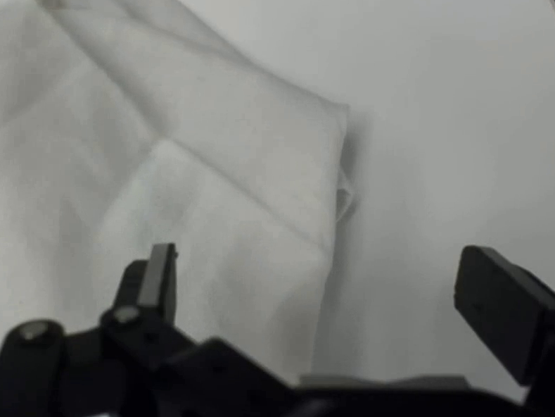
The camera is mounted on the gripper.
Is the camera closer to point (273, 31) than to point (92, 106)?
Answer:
No
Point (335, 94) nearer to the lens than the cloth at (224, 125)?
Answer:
No
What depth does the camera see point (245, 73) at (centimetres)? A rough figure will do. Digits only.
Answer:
23
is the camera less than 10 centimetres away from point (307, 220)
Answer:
No
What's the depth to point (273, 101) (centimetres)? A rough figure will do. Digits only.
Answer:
23
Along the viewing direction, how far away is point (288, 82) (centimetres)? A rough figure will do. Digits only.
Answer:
24
